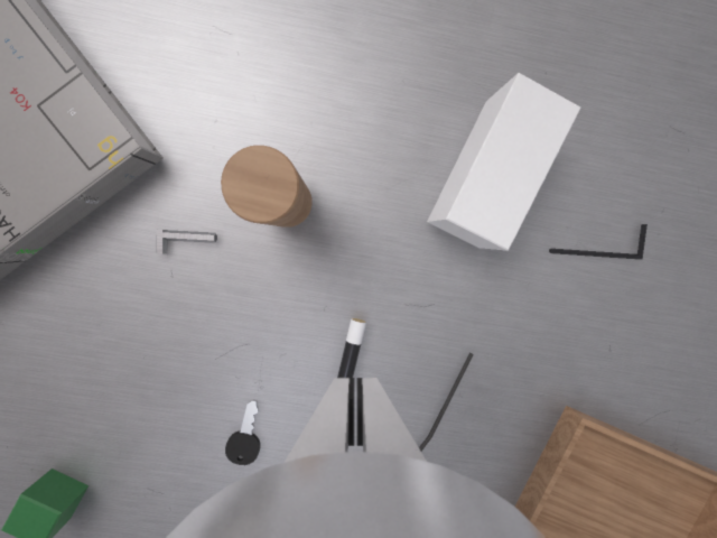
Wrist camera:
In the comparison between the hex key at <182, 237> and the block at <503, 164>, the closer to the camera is the block.
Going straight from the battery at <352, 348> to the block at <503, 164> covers 143 mm.
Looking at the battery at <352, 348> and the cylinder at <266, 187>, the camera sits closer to the cylinder.
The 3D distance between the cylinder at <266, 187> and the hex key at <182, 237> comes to 106 mm.
